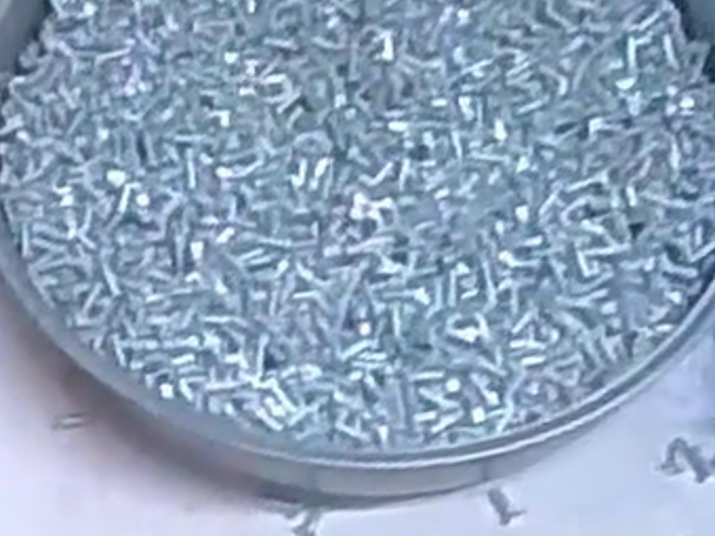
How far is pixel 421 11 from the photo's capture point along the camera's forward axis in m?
0.309

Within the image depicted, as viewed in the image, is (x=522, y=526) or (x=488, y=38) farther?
(x=488, y=38)

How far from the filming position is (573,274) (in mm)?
283

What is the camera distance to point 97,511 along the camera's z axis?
0.272 metres

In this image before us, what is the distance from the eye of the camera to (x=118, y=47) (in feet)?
0.989

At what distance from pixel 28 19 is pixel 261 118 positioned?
4.7 centimetres

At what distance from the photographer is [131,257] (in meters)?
0.281

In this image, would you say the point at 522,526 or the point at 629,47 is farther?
the point at 629,47

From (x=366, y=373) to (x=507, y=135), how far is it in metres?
0.056

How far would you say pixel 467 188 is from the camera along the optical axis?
0.952 feet

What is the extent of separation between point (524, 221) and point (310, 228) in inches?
1.48

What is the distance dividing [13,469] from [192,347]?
3.8cm

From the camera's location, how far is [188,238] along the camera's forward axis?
0.933 feet

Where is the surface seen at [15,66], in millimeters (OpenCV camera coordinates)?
(-63, -37, 297)

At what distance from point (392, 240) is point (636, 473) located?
0.057 metres

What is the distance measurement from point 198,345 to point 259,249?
0.023 metres

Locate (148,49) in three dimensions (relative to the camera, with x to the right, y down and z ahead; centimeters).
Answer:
(-3.9, -4.1, 30.2)

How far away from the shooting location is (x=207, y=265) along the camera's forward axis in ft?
0.926

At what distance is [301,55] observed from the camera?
308mm

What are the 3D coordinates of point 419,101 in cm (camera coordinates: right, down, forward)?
(1.1, -3.1, 30.2)
